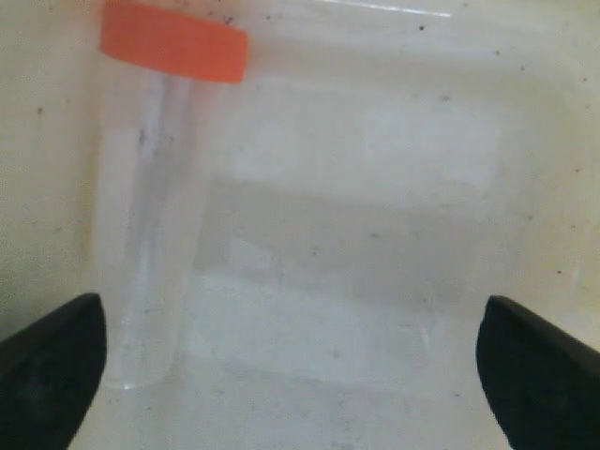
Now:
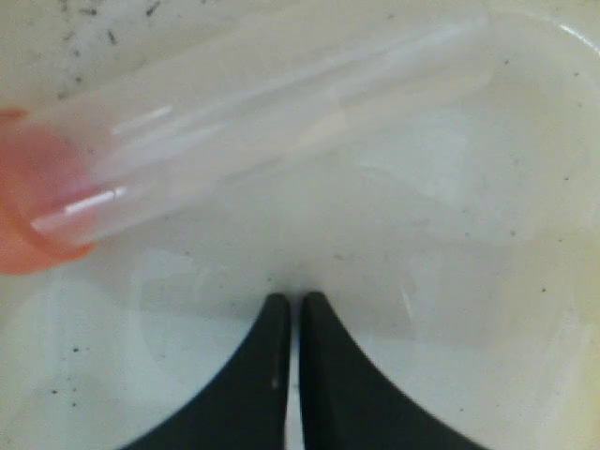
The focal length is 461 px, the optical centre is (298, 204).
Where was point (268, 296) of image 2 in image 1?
moved
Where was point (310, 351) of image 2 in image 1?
on the gripper
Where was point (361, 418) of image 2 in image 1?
on the gripper
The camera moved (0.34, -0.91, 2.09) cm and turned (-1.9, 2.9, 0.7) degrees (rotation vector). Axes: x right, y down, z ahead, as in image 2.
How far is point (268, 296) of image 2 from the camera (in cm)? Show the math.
Same point in image 1: it moved, so can't triangulate
Depth ≈ 11.6 cm
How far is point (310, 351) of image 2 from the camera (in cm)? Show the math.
Same point in image 1: it moves with the camera, so can't triangulate
Depth ≈ 9.0 cm
